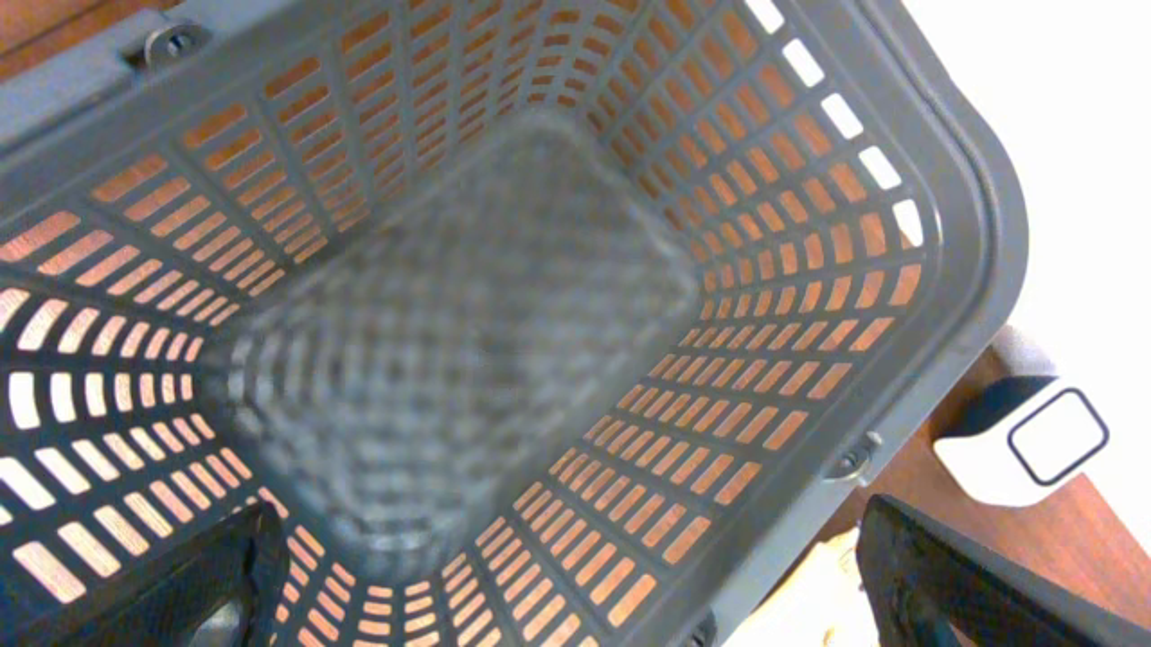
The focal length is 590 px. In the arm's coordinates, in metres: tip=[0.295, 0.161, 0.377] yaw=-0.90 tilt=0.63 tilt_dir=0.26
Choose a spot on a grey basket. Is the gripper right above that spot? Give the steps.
Grey basket: at (522, 281)
Spot straight below the gripper: (440, 421)
Gap right in the picture ≈ 0.060 m
Gap up in the picture ≈ 0.111 m
Picture right, in the arm's axes = (cos(yaw), sin(yaw)) = (cos(-0.90), sin(-0.90)) = (0.622, -0.783)
Picture up, in the arm's axes = (-sin(yaw), cos(yaw)) = (0.783, 0.622)
Move = gap right × picture right + gap up × picture up = 0.060 × (0.622, -0.783) + 0.111 × (0.783, 0.622) = (0.124, 0.022) m
Goal = tip + move = (0.295, 0.161) + (0.124, 0.022) = (0.419, 0.183) m
Distance to move = √(0.124² + 0.022²) = 0.126 m
Lined up (within 0.02 m)? 0.126 ≥ 0.02, so no
